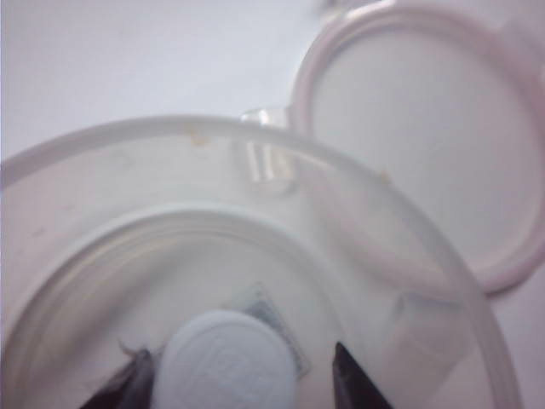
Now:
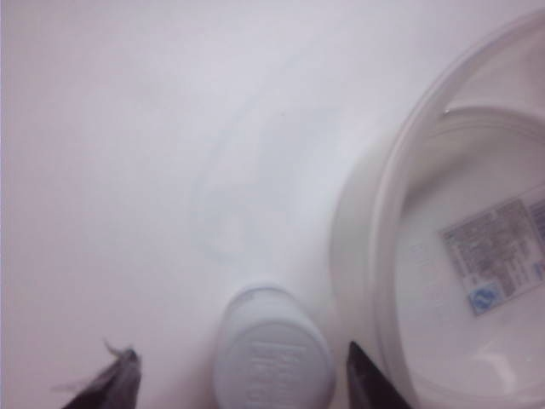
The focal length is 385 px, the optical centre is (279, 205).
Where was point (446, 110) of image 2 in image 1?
[133, 219]
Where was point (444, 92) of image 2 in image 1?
[128, 199]
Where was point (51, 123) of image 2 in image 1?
out of view
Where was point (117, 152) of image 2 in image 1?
out of view
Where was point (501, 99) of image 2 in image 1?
[199, 198]
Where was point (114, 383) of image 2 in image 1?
on the gripper
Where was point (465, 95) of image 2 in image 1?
[155, 199]
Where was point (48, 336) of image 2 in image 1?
out of view
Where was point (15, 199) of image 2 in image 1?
out of view
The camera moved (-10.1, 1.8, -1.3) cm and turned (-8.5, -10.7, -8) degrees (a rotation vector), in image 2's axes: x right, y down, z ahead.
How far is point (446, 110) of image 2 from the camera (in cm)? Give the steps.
Match in image 1: (133, 219)
Lens distortion: small
Corrected for the turn = (133, 219) rotated by (8.5, 10.7, 8) degrees = (213, 148)
Parallax in x = 213 - 446 = -233 px
Pixels from centre = 213 - 279 = -66 px
Depth = (focal length × move right - pixels from centre × move ahead) / parallax = (385 × (-10.1) - (-66) × (-1.3)) / (-233) = (-3888.5 - 85.8) / (-233) = -3974.3 / (-233) = 17.1 cm
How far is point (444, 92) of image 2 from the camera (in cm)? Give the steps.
Match in image 1: (128, 199)
Lens distortion: small
Corrected for the turn = (128, 199) rotated by (8.5, 10.7, 8) degrees = (210, 128)
Parallax in x = 210 - 444 = -234 px
Pixels from centre = 210 - 279 = -69 px
Depth = (focal length × move right - pixels from centre × move ahead) / parallax = (385 × (-10.1) - (-69) × (-1.3)) / (-234) = (-3888.5 - 89.7) / (-234) = -3978.2 / (-234) = 17.0 cm
